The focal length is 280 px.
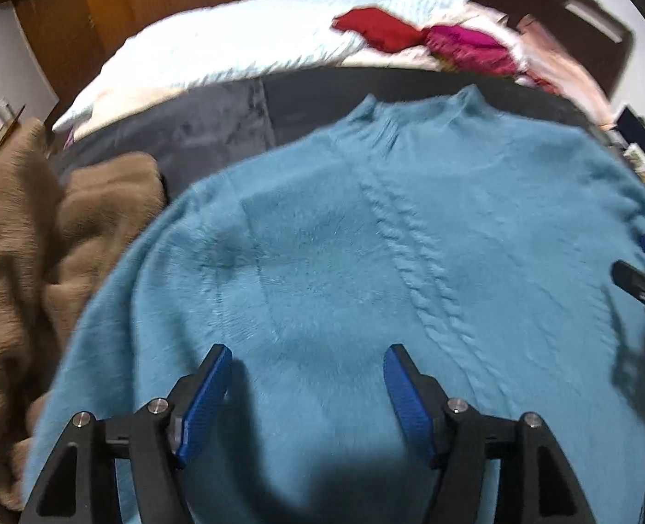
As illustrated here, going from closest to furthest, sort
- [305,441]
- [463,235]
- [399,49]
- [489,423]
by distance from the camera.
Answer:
[489,423] < [305,441] < [463,235] < [399,49]

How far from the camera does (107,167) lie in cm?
16.0

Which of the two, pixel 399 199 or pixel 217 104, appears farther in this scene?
pixel 217 104

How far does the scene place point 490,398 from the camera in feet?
0.331

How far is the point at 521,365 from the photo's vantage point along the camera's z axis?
0.109m

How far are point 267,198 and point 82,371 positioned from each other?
0.410ft

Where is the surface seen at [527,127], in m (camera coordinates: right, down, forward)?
(0.194, -0.128, 0.191)

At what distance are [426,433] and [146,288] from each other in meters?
0.131

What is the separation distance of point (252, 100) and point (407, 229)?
19.4 cm

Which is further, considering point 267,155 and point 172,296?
point 267,155

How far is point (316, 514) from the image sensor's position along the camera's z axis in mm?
78

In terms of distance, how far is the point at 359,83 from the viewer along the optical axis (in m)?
0.243

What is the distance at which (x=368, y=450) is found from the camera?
0.301 ft

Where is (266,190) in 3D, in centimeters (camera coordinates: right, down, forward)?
(-2.9, -3.7, 14.1)

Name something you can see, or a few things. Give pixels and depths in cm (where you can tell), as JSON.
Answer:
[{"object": "teal knit sweater", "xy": [360, 257], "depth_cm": 13.5}, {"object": "black sheet", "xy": [220, 132], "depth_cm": 20.7}, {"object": "brown fleece blanket", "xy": [14, 275]}]

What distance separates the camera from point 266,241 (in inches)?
5.28

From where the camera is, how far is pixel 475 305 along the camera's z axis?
12.5 cm

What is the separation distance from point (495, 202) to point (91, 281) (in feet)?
0.843
